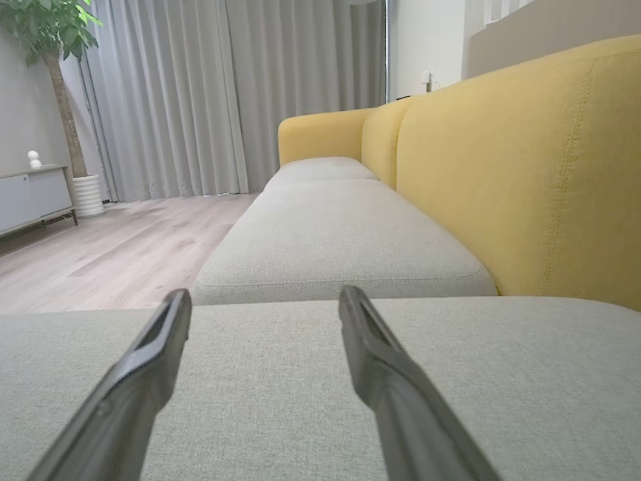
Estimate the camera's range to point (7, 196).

6.8ft

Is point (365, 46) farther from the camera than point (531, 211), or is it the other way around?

Point (365, 46)

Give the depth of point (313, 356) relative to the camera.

1.1ft

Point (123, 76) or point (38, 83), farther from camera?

Point (123, 76)

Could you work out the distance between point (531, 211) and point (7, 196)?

9.0ft

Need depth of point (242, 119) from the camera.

11.8ft

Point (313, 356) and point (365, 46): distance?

11.9ft

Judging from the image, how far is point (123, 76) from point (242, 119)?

4.1ft

